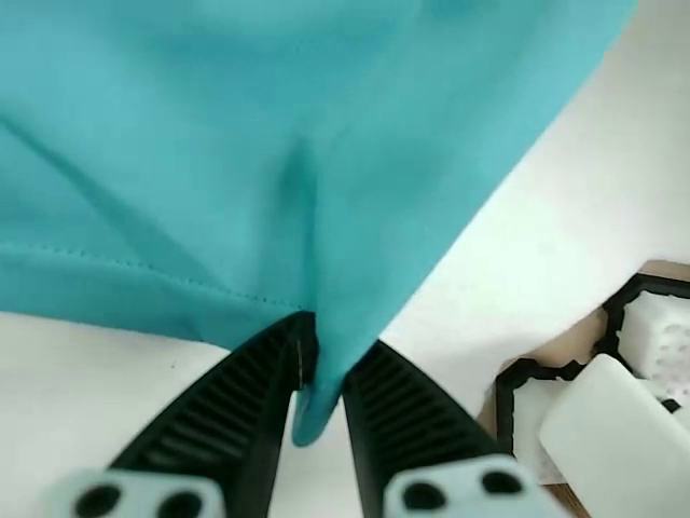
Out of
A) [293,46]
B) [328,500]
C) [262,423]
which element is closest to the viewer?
[262,423]

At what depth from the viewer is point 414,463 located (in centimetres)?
8.3

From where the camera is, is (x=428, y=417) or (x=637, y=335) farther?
(x=637, y=335)

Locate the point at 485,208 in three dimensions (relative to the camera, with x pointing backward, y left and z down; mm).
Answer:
(-159, -46, -16)

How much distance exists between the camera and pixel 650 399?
173 mm

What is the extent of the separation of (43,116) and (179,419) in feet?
0.252

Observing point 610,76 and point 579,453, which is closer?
point 610,76

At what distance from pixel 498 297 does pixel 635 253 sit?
0.055m

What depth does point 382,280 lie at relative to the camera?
124mm

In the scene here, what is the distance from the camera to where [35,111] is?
11.2 centimetres

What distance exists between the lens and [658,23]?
0.449 ft

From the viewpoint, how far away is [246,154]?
0.425ft

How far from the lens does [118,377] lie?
0.157 m

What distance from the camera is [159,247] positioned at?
0.134m

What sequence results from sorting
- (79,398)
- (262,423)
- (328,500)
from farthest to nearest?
(328,500) → (79,398) → (262,423)

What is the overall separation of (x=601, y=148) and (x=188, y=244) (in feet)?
0.428

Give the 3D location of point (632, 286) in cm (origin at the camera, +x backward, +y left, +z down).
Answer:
(-19.4, -11.4, 1.1)

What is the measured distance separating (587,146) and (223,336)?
0.421 ft

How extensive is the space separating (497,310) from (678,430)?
0.229 feet

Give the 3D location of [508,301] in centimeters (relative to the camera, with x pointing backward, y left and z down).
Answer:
(-18.4, -6.2, 1.6)

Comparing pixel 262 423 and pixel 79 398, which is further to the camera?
pixel 79 398

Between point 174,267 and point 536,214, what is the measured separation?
0.117 m

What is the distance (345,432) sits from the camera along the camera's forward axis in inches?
7.79
